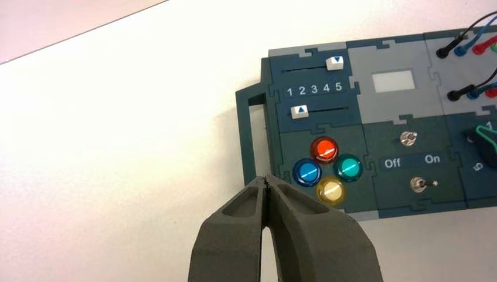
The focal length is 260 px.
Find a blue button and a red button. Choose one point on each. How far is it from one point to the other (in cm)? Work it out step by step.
Blue button: pixel (306, 172), depth ≈ 28.4 cm
Red button: pixel (324, 150), depth ≈ 28.8 cm
Offset in the image plane ≈ 3.3 cm
Depth offset = 28.8 - 28.4 = 0.4 cm
Straight-line distance = sqrt(offset in the image plane^2 + depth offset^2) = sqrt(3.3^2 + 0.4^2) = 3.3 cm
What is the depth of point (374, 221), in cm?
36.1
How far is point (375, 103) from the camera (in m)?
0.305
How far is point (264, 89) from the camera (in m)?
0.311
